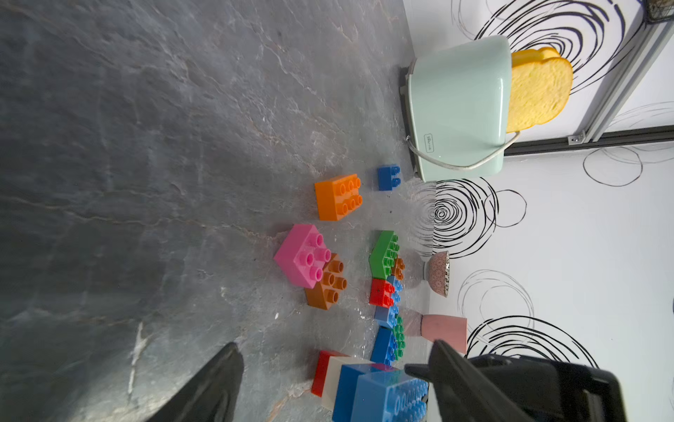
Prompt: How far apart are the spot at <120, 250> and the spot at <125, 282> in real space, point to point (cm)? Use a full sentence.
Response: The distance from the spot at <120, 250> to the spot at <125, 282> is 1.2 centimetres.

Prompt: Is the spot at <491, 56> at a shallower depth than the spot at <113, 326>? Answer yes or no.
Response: no

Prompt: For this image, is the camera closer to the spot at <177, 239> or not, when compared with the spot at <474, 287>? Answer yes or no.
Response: yes

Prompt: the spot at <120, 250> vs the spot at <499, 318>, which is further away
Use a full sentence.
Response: When the spot at <120, 250> and the spot at <499, 318> are compared by camera distance, the farther is the spot at <499, 318>.

